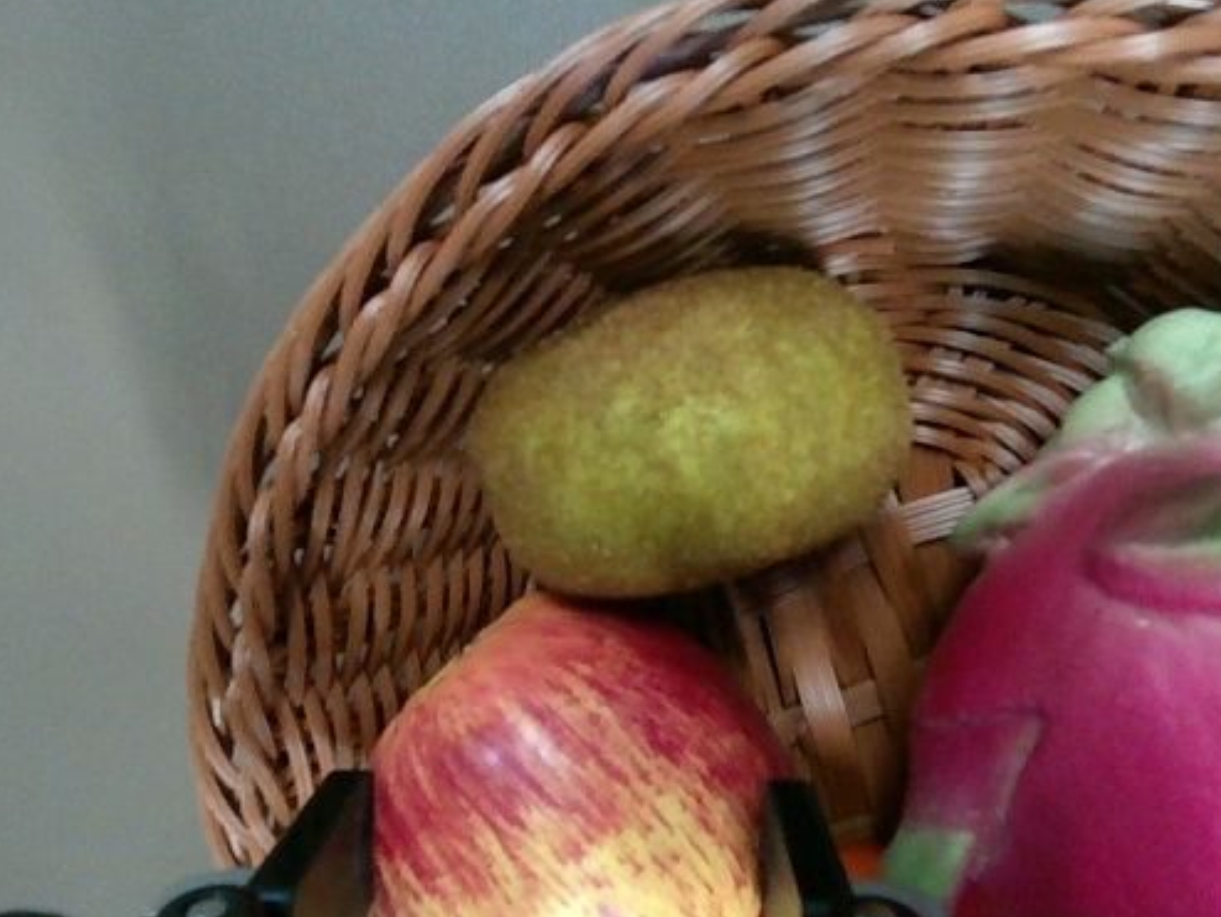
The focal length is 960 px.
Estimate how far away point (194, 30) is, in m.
0.200
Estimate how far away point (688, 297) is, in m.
0.141
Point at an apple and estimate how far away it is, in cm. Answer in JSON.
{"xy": [572, 826], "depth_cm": 13.5}
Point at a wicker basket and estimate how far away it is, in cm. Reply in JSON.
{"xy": [327, 512], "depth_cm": 15.9}
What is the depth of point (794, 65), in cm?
12.6
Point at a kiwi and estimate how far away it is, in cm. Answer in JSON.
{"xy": [695, 428], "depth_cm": 13.3}
